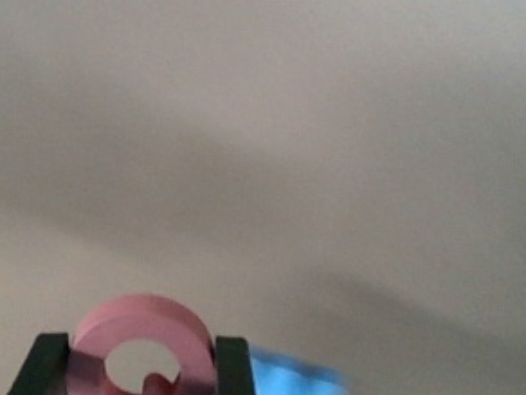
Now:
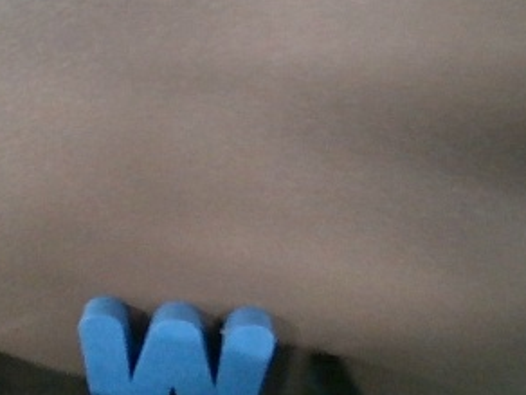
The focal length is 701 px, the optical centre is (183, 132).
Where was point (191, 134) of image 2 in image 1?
[314, 274]
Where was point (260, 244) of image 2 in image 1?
[339, 341]
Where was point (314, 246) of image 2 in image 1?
[371, 350]
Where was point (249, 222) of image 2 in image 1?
[336, 328]
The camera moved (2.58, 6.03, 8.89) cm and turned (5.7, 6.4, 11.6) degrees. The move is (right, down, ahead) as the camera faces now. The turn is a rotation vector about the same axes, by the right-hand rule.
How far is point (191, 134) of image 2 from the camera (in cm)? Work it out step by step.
In image 1: (314, 274)
Lens distortion: small
Corrected for the turn = (314, 274) rotated by (-5.7, -6.4, -11.6) degrees = (270, 323)
Disparity in y = 323 − 134 = 189 px
Pixels from centre = 323 − 132 = 191 px
Depth = (focal length × move down − pixels from centre × move ahead) / disparity = (701 × 6.03 − 191 × 8.89) / 189 = (4227.03 − 1697.99) / 189 = 2529.04 / 189 = 13.4 cm
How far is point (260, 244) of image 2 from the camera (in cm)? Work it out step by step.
In image 1: (339, 341)
Lens distortion: small
Corrected for the turn = (339, 341) rotated by (-5.7, -6.4, -11.6) degrees = (309, 385)
Disparity in y = 385 − 244 = 141 px
Pixels from centre = 385 − 132 = 253 px
Depth = (focal length × move down − pixels from centre × move ahead) / disparity = (701 × 6.03 − 253 × 8.89) / 141 = (4227.03 − 2249.17) / 141 = 1977.86 / 141 = 14.0 cm
